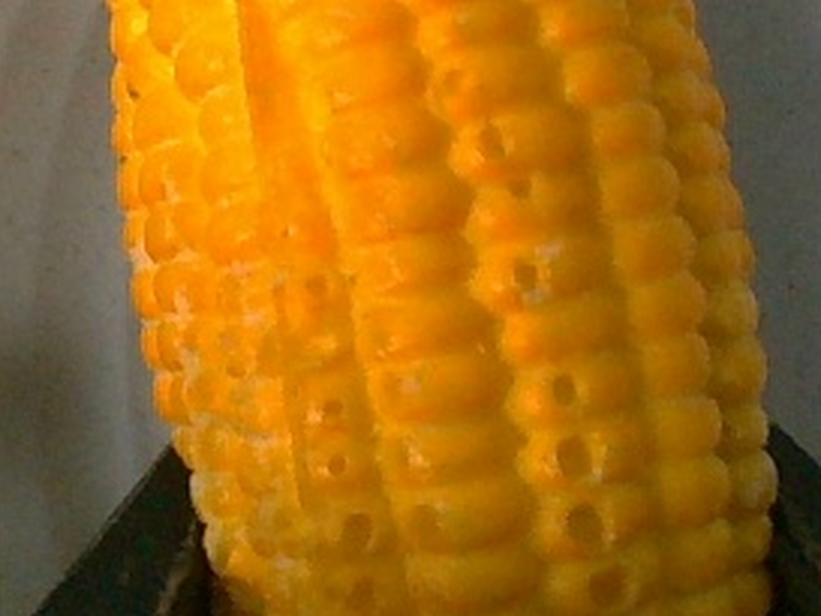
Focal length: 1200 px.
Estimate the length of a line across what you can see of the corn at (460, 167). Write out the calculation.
Real size ≈ 4.2 cm
Opposite edges: (126, 209), (719, 135)
Apparent size = √((719 − 126)² + (209 − 135)²) = 598 px
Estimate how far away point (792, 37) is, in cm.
12.2
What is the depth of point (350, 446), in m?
0.073
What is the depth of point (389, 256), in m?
0.074
